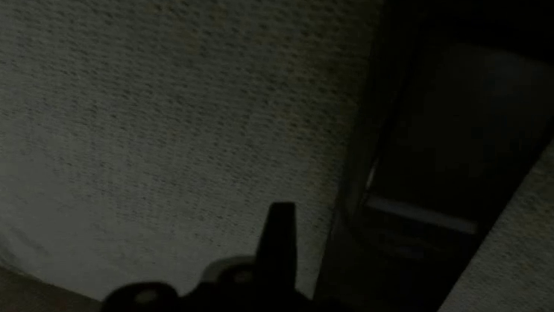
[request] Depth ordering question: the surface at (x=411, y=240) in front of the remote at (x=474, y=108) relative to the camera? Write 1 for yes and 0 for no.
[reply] 0
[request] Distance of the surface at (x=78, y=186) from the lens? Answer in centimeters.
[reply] 25.7 cm
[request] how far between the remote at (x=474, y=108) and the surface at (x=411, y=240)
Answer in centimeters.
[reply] 6.0 cm
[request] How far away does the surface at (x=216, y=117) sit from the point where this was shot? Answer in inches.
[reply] 7.4 in
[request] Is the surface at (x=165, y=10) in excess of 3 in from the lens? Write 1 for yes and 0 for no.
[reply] 1
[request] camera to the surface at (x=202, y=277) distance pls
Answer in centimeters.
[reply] 29.1 cm
